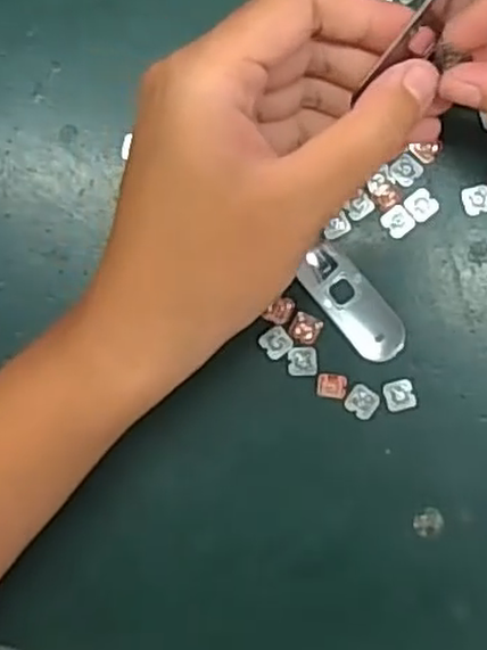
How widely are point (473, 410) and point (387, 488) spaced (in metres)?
0.041

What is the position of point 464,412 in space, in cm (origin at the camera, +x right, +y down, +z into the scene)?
(7.7, 2.9, 28.4)

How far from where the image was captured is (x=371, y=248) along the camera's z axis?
283mm

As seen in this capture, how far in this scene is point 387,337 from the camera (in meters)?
0.285

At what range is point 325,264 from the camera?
0.935 ft

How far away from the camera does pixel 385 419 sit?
0.287 m

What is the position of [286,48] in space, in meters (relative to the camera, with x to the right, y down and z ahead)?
(0.012, -0.075, 0.209)

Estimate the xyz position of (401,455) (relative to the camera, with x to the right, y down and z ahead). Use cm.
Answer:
(5.5, 4.4, 28.8)

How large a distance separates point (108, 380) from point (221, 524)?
94 millimetres

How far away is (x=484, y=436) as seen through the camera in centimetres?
28.4

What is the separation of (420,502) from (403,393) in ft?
0.124

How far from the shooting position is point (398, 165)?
0.919 feet

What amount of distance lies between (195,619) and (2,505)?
3.78 inches

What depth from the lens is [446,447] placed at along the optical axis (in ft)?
0.936

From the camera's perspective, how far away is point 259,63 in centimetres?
20.5

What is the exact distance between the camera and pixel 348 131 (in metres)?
0.211
